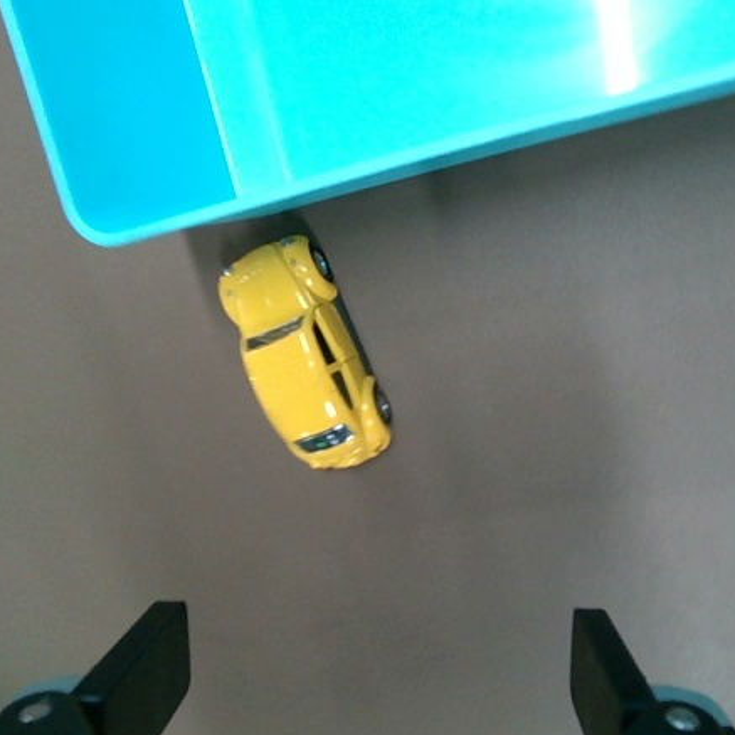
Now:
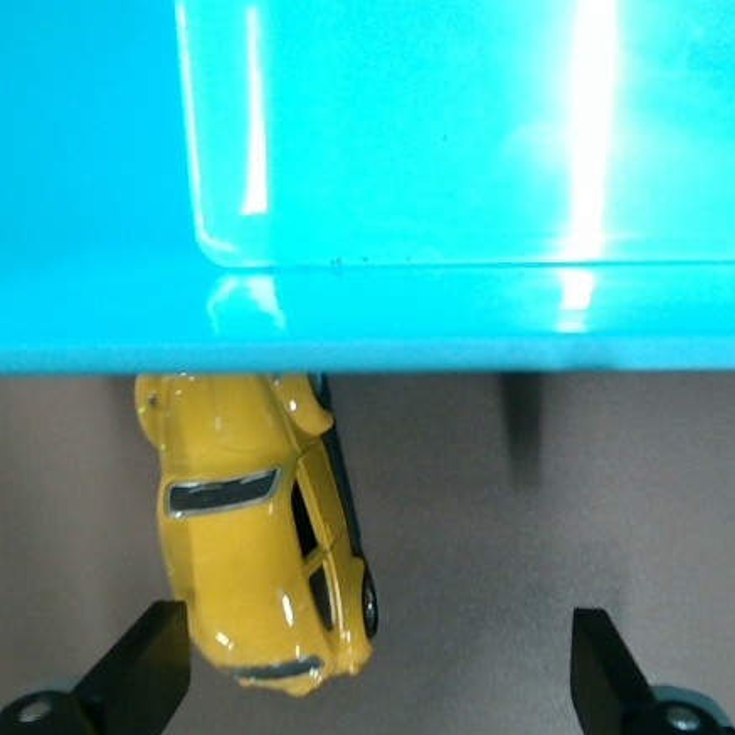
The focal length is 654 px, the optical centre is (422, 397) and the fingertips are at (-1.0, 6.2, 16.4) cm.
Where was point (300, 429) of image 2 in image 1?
[316, 295]
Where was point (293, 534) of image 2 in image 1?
[317, 349]
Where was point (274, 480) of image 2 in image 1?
[302, 321]
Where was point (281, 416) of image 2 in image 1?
[303, 289]
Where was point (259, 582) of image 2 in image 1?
[302, 381]
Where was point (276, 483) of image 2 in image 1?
[303, 323]
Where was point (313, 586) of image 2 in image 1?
[335, 378]
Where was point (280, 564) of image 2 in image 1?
[311, 368]
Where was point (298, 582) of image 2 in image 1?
[324, 377]
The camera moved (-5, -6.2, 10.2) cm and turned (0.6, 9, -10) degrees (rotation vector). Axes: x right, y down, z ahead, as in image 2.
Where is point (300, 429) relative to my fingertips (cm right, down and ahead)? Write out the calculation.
Same point in image 1: (316, 295)
Lens distortion: small
Corrected for the turn = (316, 295) rotated by (-0.6, -9, 10) degrees = (228, 272)
Disparity in y = 272 - 429 = -157 px
Pixels from centre = 272 - 397 = -125 px
Depth = (focal length * move down - pixels from centre * move ahead) / disparity = (654 * (-6.2) - (-125) * 10.2) / (-157) = (-4054.8 - (-1275)) / (-157) = -2779.8 / (-157) = 17.7 cm
Right of the camera = (x - centre x) * depth / focal length = (300 - 422) * 17.7 / 654 = -3.3 cm
Down from the camera = (y - centre y) * depth / focal length = (429 - 397) * 17.7 / 654 = 0.9 cm
Offset = (right, down, depth) - fingertips = (-3.3, 0.9, 17.7) - (-1.0, 6.2, 16.4) = (-2.3, -5.3, 1.3) cm
Between the fingers? no
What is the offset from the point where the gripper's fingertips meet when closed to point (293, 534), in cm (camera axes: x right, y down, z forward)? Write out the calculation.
Same point in image 1: (317, 349)
Lens distortion: small
Corrected for the turn = (317, 349) rotated by (-0.6, -9, 10) degrees = (219, 327)
Disparity in y = 327 - 534 = -207 px
Pixels from centre = 327 - 397 = -70 px
Depth = (focal length * move down - pixels from centre * move ahead) / disparity = (654 * (-6.2) - (-70) * 10.2) / (-207) = (-4054.8 - (-714)) / (-207) = -3340.8 / (-207) = 16.1 cm
Right of the camera = (x - centre x) * depth / focal length = (293 - 422) * 16.1 / 654 = -3.2 cm
Down from the camera = (y - centre y) * depth / focal length = (534 - 397) * 16.1 / 654 = 3.4 cm
Offset = (right, down, depth) - fingertips = (-3.2, 3.4, 16.1) - (-1.0, 6.2, 16.4) = (-2.2, -2.8, -0.3) cm
Between the fingers? no
